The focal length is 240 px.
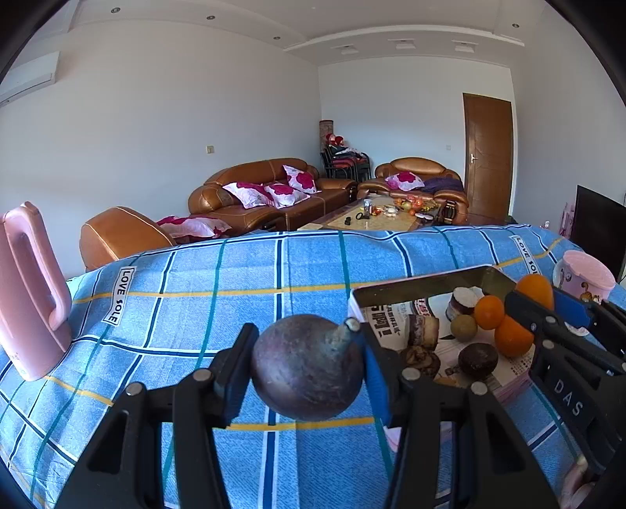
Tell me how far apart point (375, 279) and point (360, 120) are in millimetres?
4294

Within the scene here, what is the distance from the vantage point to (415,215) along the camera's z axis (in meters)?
1.64

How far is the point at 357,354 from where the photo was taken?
0.09m

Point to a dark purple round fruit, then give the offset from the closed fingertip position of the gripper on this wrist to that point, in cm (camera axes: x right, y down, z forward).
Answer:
(307,366), offset (0.1, 0.0, -5.2)

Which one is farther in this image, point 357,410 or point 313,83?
point 313,83

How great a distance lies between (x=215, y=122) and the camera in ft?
7.28

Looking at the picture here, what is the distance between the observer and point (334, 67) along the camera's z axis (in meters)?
3.27

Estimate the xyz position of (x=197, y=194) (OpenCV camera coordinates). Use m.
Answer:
(-1.095, -0.740, 2.164)

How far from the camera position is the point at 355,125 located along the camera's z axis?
11.972 ft

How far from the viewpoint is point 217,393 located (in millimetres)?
68

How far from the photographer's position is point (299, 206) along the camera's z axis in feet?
7.71

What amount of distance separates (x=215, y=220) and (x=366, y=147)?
3343 millimetres

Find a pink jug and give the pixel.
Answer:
[29,294]

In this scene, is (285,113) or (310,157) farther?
(310,157)

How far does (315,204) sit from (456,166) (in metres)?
2.66

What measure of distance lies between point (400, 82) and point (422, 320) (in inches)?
174.54

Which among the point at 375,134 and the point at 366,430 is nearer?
the point at 366,430

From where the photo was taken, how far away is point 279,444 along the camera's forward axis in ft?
0.43

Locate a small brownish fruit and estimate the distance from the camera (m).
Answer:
(464, 326), 0.189 m

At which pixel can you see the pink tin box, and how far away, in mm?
[423, 284], 237 mm

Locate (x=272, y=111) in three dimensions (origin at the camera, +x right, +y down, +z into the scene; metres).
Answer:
(-0.480, -2.232, 2.863)
